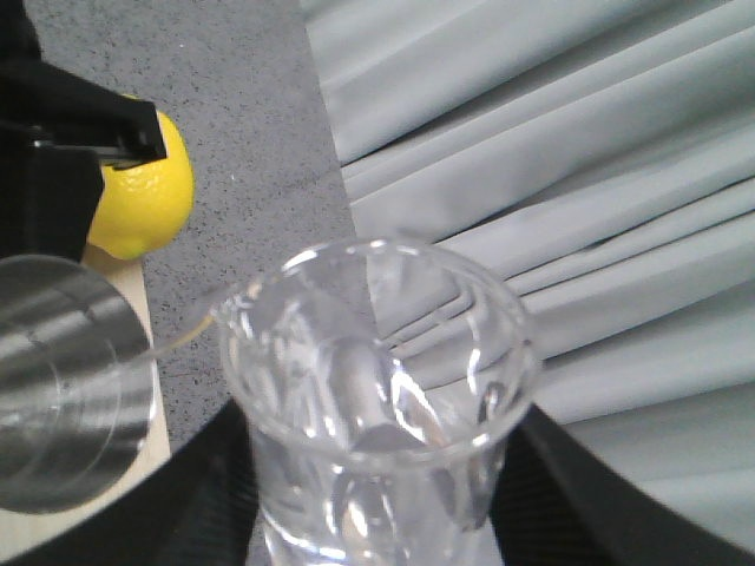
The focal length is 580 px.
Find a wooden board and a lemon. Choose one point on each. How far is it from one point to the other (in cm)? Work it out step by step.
Wooden board: at (21, 531), depth ≈ 24.2 cm
Lemon: at (148, 199), depth ≈ 27.7 cm
Difference across the image ≈ 14.7 cm
Depth difference = 27.7 - 24.2 = 3.5 cm
Straight-line distance = √(difference across the image² + depth difference²) = √(14.7² + 3.5²) = 15.1 cm
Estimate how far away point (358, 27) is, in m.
0.677
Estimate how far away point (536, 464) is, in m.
0.086
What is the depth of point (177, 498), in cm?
7.5
